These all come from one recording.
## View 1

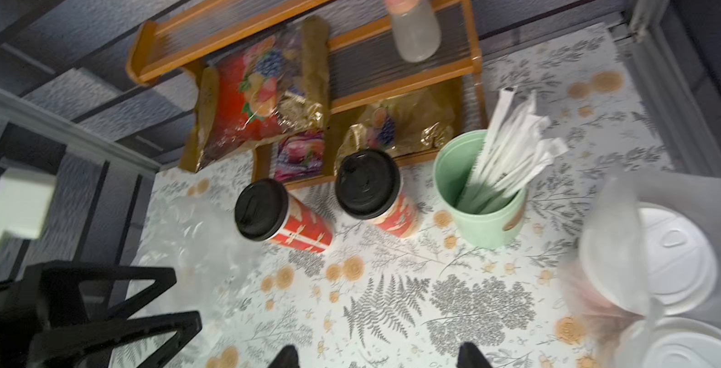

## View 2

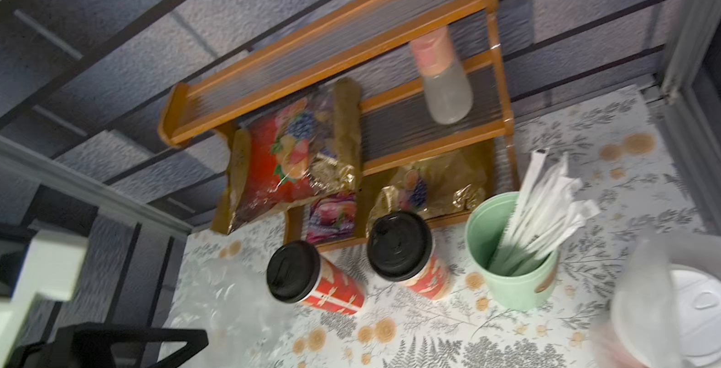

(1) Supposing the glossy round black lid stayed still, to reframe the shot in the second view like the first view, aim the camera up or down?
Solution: down
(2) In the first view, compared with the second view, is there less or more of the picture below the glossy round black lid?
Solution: more
